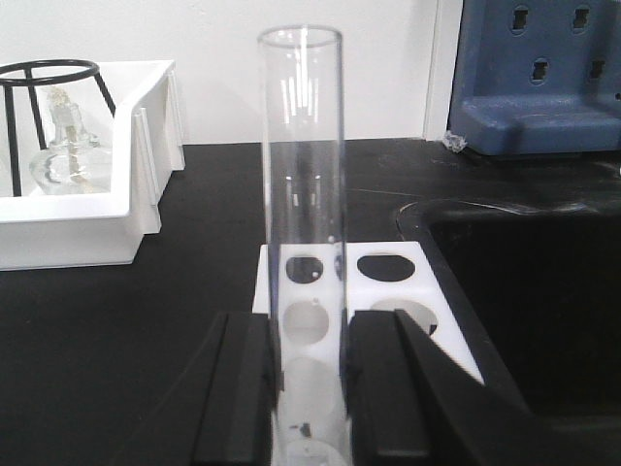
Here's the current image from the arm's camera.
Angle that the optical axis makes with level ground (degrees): 30
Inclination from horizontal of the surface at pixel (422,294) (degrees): 1
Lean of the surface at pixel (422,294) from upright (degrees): 89
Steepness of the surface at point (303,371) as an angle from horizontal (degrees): 73
